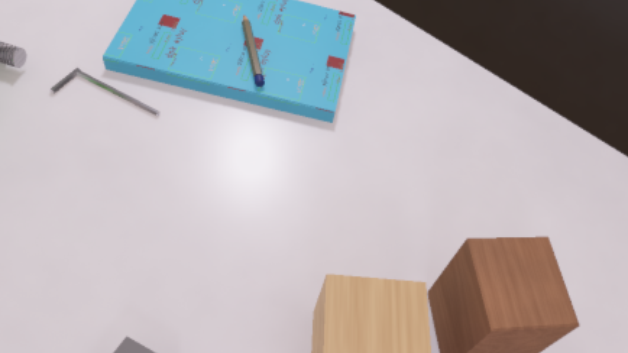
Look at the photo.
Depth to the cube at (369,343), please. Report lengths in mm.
About 309 millimeters
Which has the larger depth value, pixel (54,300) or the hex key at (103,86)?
The hex key at (103,86)
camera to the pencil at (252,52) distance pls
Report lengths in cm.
About 49.5 centimeters
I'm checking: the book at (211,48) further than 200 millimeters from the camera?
Yes
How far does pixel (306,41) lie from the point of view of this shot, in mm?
About 525 millimeters
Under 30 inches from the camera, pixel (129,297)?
Yes
